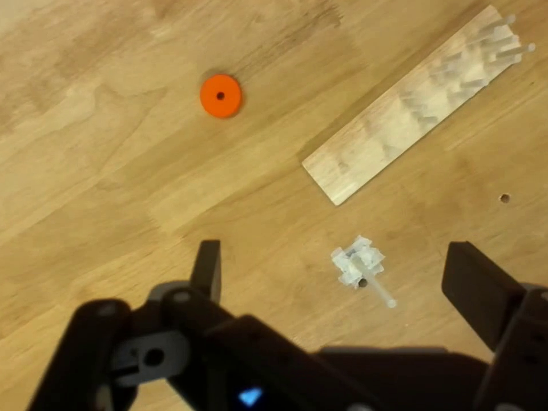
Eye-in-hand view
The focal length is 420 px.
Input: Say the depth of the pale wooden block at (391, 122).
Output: ~385 millimetres.
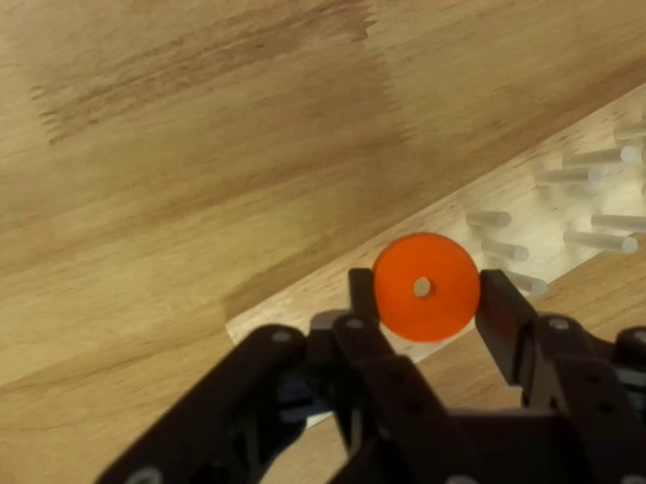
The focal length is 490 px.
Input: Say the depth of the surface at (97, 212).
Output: ~193 millimetres.
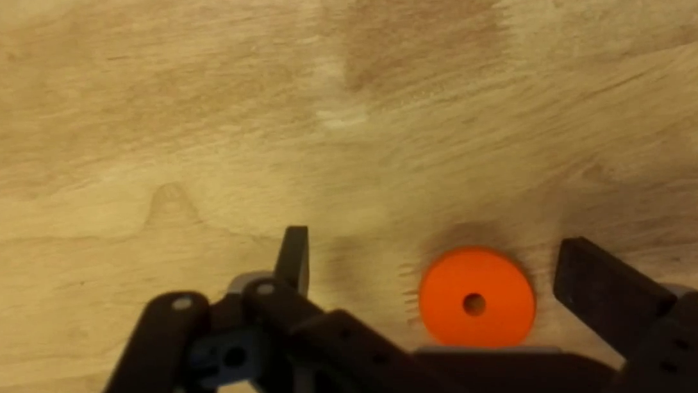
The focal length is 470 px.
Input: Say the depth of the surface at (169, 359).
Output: ~90 millimetres.
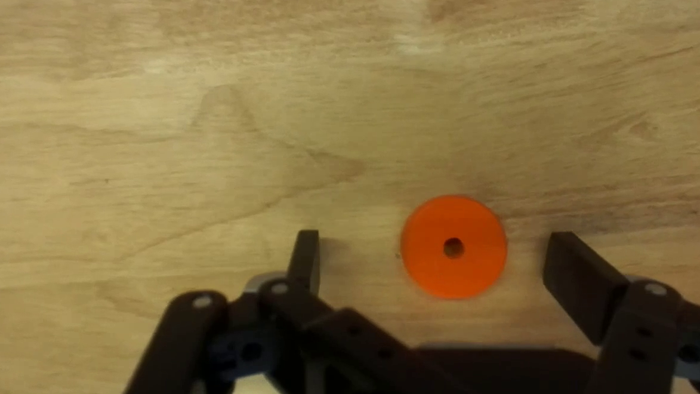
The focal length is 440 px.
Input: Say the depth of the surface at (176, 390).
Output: ~81 millimetres.
